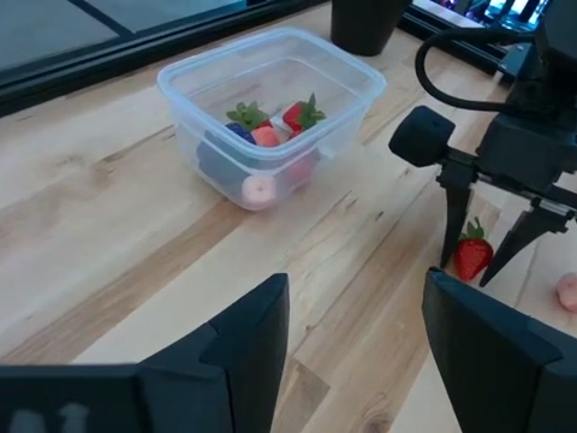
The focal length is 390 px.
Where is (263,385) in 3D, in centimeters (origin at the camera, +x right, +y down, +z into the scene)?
(-0.5, 3.4, 7.8)

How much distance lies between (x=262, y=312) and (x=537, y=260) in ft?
1.181

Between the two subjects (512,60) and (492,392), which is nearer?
(492,392)

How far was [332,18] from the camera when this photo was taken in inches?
21.72

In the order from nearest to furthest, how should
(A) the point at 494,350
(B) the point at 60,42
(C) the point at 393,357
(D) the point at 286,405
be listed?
(A) the point at 494,350 → (D) the point at 286,405 → (C) the point at 393,357 → (B) the point at 60,42

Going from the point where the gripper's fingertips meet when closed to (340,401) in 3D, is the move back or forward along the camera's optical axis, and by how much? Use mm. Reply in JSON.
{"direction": "forward", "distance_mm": 133}

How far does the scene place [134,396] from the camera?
0.120ft

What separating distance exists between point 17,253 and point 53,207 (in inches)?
1.69

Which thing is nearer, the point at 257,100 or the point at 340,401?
the point at 340,401

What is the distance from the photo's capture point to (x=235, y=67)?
34.3cm

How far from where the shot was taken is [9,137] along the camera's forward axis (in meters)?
0.340

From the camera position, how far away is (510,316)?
2.82 inches

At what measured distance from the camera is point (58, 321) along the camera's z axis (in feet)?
0.815

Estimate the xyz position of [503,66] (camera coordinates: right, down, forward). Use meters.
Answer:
(0.324, -0.226, 0.564)

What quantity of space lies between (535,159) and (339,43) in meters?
0.388

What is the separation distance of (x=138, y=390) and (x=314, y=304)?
0.832ft

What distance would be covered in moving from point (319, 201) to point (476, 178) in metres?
0.133

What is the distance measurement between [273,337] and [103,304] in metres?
0.212

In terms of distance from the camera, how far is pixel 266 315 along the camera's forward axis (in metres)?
0.079

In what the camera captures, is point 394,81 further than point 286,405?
Yes

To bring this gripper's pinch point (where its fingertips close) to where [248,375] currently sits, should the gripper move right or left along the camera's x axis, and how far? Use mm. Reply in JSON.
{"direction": "left", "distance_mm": 25}

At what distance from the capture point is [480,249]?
1.006 ft

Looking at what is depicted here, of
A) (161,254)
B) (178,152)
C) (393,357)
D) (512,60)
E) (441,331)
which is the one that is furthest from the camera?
(512,60)

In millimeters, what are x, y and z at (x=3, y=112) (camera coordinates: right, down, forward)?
(-245, -90, 353)

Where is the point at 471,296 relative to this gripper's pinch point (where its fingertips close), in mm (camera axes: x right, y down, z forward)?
(22, -3, -25)

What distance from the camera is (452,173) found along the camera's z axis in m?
0.288

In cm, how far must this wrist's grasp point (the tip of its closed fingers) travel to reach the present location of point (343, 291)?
19.1
